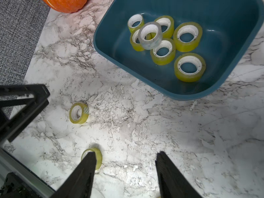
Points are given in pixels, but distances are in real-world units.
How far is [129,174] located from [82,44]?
14.49 inches

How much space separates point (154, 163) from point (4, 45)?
647 mm

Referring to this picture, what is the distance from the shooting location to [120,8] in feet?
0.817

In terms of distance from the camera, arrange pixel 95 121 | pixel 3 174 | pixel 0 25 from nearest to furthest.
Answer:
pixel 95 121 → pixel 3 174 → pixel 0 25

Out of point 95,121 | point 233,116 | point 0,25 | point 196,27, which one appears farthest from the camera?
point 0,25

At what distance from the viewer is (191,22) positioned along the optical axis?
21.2 cm

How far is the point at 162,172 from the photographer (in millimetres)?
87

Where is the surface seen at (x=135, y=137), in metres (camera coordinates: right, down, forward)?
(0.006, 0.071, 0.223)

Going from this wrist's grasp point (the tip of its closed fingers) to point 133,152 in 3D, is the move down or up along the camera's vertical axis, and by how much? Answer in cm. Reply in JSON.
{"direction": "down", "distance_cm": 4.7}

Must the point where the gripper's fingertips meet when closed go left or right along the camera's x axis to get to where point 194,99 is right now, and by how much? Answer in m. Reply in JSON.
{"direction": "right", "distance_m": 0.082}

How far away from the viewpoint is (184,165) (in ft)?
0.607

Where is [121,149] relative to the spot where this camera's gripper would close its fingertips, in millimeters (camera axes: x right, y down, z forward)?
(-17, 47, 131)

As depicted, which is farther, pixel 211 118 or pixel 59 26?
pixel 59 26

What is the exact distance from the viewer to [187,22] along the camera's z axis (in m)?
0.214

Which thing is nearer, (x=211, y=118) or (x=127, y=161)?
(x=211, y=118)

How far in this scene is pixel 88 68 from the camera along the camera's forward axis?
31.7 centimetres

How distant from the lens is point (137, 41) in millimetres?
269

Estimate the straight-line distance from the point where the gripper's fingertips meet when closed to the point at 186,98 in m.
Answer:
0.099

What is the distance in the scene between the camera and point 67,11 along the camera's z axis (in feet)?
1.221

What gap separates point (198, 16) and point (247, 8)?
0.073 m

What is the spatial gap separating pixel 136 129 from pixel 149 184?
0.292ft

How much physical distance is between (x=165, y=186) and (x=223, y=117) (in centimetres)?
15.7

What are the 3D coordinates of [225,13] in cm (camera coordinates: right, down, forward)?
(14.3, -12.3, 17.6)

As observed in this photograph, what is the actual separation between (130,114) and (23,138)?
38.6cm

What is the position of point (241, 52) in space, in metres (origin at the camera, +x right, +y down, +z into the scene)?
(0.125, -0.050, 0.133)

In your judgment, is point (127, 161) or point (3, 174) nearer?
point (127, 161)

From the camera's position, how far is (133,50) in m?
0.268
